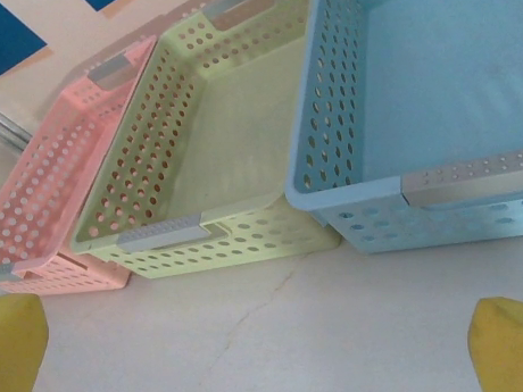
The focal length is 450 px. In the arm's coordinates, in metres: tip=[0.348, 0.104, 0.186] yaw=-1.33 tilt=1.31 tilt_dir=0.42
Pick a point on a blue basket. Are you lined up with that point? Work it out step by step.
Blue basket: at (503, 168)
Going straight down, the gripper lands: below the picture
Error right in the picture ≈ 0.061 m
Error up in the picture ≈ 0.084 m
Picture right, in the arm's axes = (cos(yaw), sin(yaw)) = (cos(-1.33), sin(-1.33)) = (0.238, -0.971)
Picture up, in the arm's axes = (-sin(yaw), cos(yaw)) = (0.971, 0.238)
Move = error right × picture right + error up × picture up = 0.061 × (0.238, -0.971) + 0.084 × (0.971, 0.238) = (0.096, -0.039) m
Target = tip + move = (0.348, 0.104) + (0.096, -0.039) = (0.444, 0.065) m
Distance to move = √(0.096² + (-0.039)²) = 0.104 m
Lined up (within 0.02 m)? 0.104 ≥ 0.02, so no
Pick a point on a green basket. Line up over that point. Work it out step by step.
Green basket: at (231, 238)
Going straight down, the gripper lands: below the picture
Error right in the picture ≈ -0.105 m
Error up in the picture ≈ 0.135 m
Picture right, in the arm's axes = (cos(yaw), sin(yaw)) = (cos(-1.33), sin(-1.33)) = (0.238, -0.971)
Picture up, in the arm's axes = (-sin(yaw), cos(yaw)) = (0.971, 0.238)
Move = error right × picture right + error up × picture up = -0.105 × (0.238, -0.971) + 0.135 × (0.971, 0.238) = (0.106, 0.134) m
Target = tip + move = (0.348, 0.104) + (0.106, 0.134) = (0.454, 0.238) m
Distance to move = √(0.106² + 0.134²) = 0.171 m
Lined up already (within 0.02 m)? 0.171 ≥ 0.02, so no
